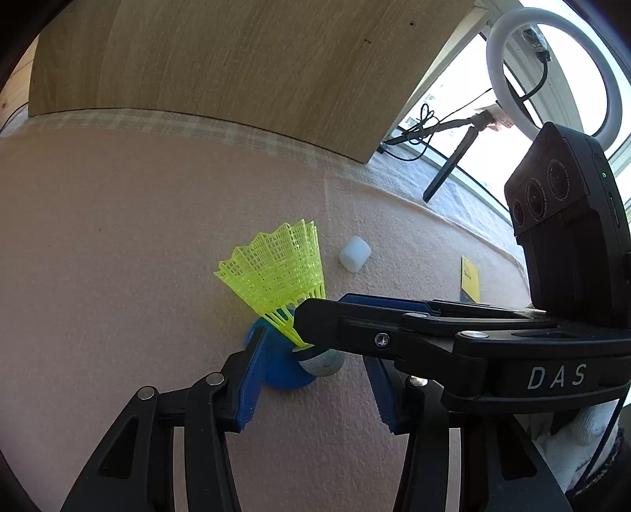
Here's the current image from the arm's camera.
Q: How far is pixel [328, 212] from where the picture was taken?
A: About 0.224 m.
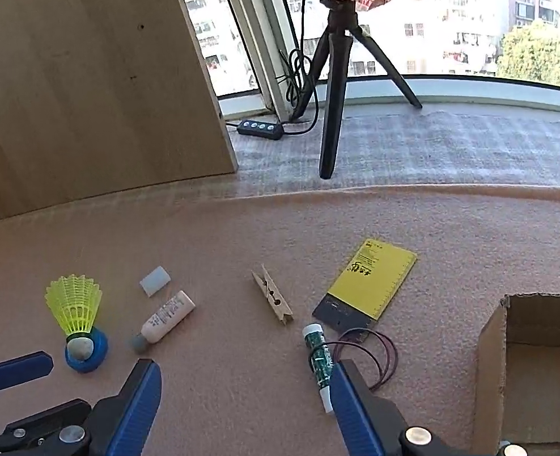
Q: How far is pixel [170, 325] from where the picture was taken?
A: About 0.294 m.
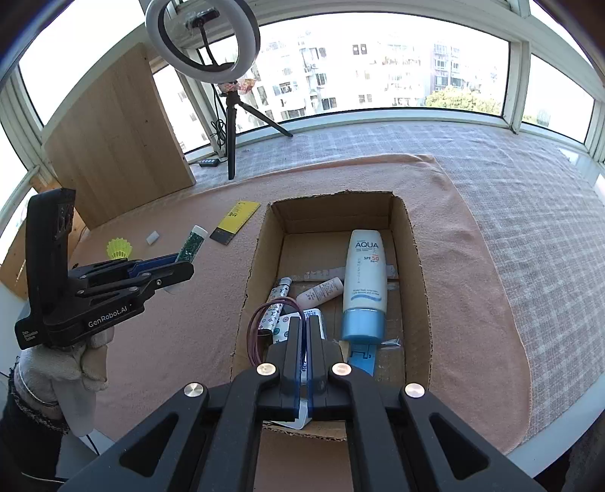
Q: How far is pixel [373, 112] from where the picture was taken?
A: About 0.506 m.
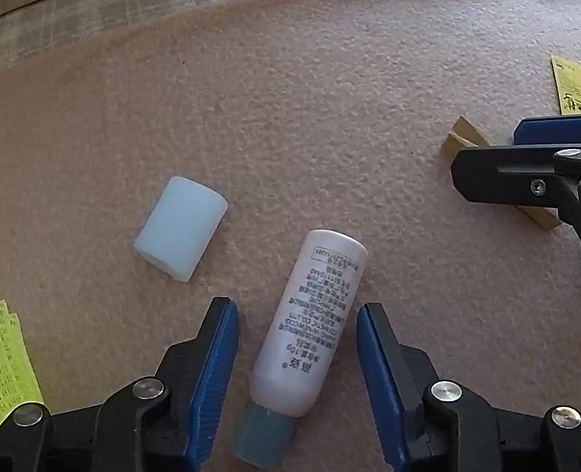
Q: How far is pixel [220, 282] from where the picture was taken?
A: About 0.133 m.
